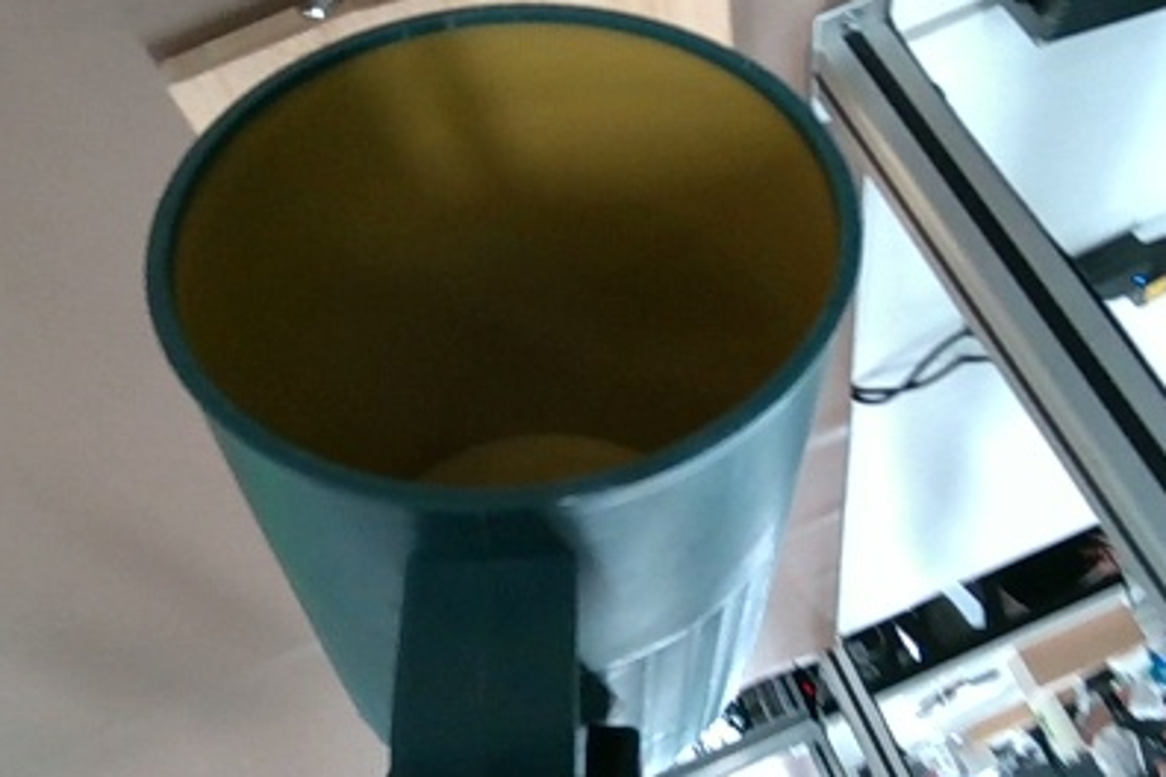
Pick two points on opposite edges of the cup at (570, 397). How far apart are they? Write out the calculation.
Physical size: about 10.5 cm
Edges: (394, 26), (718, 709)
Size in pixels = sqrt((718 - 394)^2 + (709 - 26)^2) = 756 px
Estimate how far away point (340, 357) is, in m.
0.172
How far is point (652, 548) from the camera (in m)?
0.119
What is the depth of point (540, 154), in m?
0.163
